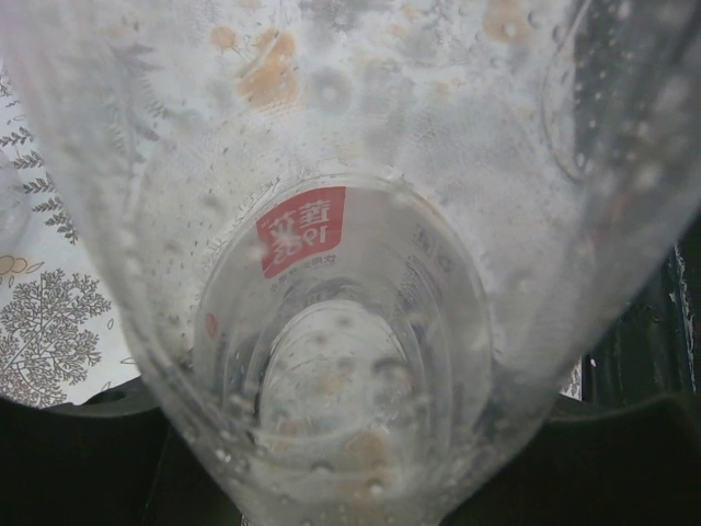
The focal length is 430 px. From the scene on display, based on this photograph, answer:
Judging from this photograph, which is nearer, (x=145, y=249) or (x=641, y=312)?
(x=145, y=249)

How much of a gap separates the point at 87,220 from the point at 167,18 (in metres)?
0.158

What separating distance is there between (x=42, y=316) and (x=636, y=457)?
0.253 m

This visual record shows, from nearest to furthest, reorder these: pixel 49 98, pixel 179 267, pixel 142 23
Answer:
pixel 179 267, pixel 49 98, pixel 142 23

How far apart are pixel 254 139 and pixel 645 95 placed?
0.307 meters

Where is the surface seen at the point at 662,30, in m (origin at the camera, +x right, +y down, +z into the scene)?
(0.254, -0.188, 0.337)

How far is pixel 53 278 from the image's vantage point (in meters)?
0.226

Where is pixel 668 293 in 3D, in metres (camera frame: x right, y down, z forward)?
(0.215, 0.017, 0.280)

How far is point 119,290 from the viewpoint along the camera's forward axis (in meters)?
0.235

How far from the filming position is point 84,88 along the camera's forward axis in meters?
0.274

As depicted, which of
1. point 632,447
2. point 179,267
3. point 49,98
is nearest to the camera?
point 632,447

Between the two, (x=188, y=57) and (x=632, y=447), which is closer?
(x=632, y=447)

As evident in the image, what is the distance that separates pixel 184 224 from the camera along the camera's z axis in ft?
0.854

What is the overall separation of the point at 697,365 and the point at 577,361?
0.077 meters

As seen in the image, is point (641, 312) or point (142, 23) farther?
point (142, 23)

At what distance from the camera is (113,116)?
27.2 cm

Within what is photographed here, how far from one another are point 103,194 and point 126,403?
22.3 cm

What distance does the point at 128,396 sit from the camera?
0.256 ft

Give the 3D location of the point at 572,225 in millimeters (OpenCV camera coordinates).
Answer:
(160, -29, 295)

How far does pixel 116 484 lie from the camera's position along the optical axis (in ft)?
0.195

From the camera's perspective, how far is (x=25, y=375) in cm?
20.5

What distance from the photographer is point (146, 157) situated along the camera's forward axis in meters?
0.268

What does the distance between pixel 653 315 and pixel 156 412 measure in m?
0.306
